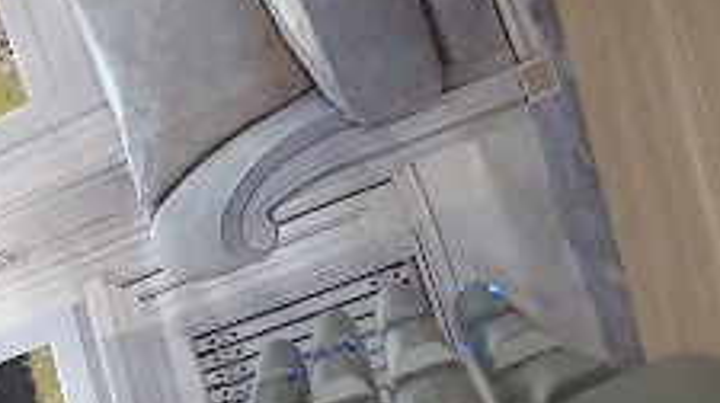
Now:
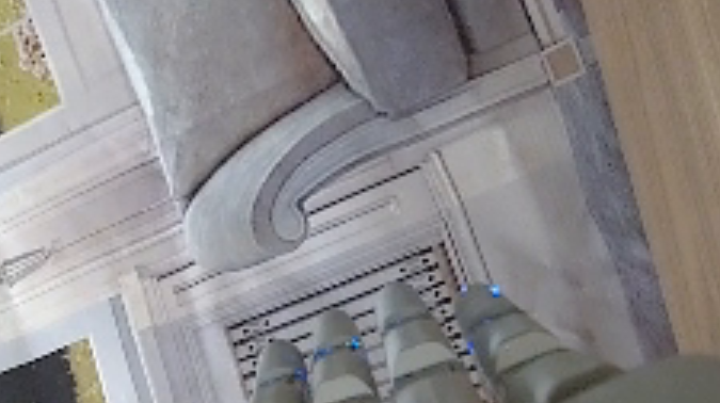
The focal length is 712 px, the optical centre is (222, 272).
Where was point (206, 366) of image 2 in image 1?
[171, 376]
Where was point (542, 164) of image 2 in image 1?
[516, 180]
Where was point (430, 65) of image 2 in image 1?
[405, 75]
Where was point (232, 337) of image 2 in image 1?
[197, 347]
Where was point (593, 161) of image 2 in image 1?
[567, 178]
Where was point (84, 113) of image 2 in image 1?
[52, 113]
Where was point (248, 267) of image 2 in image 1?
[215, 276]
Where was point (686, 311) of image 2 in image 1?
[657, 334]
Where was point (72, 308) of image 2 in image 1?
[34, 313]
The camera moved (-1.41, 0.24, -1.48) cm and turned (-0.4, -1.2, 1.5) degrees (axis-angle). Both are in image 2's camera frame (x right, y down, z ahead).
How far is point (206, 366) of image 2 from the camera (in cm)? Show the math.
In image 1: (171, 376)
Lens distortion: small, but non-square pixels can throw off triangulation
Depth by eye ≈ 58.2 cm
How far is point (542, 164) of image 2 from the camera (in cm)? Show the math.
In image 1: (516, 180)
Lens distortion: small, but non-square pixels can throw off triangulation
Depth by eye ≈ 52.7 cm
